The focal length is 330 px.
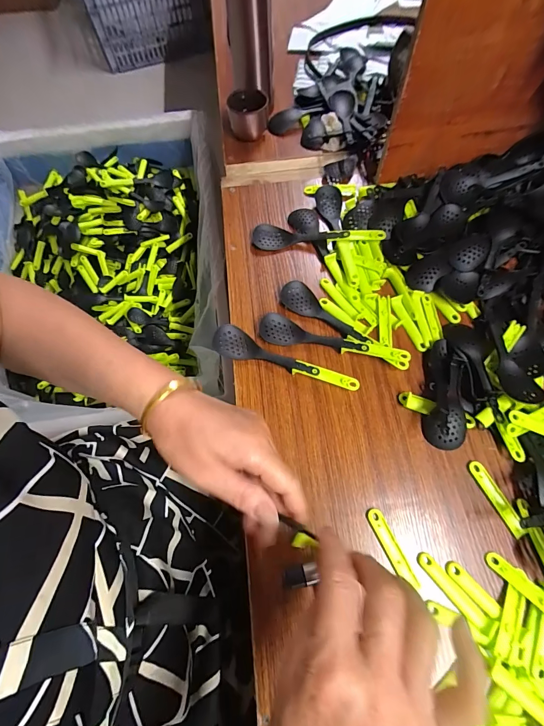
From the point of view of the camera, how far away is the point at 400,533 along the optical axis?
33.1cm

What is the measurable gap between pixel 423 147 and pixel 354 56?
32.3 centimetres

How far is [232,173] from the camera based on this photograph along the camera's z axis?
534 millimetres

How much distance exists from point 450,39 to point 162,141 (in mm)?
833

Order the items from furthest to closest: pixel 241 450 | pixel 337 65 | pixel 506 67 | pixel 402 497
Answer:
pixel 337 65, pixel 506 67, pixel 402 497, pixel 241 450

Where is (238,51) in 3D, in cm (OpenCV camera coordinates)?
(-6.8, -63.0, 67.6)

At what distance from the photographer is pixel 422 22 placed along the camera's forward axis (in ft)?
1.105

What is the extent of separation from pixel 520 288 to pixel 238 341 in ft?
1.193

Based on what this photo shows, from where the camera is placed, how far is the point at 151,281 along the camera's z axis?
85.2 centimetres

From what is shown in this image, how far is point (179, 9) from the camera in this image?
1876mm

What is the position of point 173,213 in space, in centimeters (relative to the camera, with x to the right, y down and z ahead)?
(-26.4, -40.1, 89.7)

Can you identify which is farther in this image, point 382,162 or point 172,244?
point 172,244

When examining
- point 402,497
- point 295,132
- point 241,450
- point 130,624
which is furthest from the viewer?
point 295,132

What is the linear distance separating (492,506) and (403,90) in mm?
476

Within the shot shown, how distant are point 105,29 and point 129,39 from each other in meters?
0.120

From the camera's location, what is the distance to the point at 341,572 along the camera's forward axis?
21.1cm

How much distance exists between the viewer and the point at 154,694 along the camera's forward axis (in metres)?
0.307

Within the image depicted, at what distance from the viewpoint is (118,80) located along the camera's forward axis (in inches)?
79.34

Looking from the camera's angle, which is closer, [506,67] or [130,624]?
[130,624]

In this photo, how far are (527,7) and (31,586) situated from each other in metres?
0.641

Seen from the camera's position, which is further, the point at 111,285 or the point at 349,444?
the point at 111,285

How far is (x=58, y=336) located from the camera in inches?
11.38

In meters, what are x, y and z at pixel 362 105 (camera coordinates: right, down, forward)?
(0.151, -0.429, 0.556)
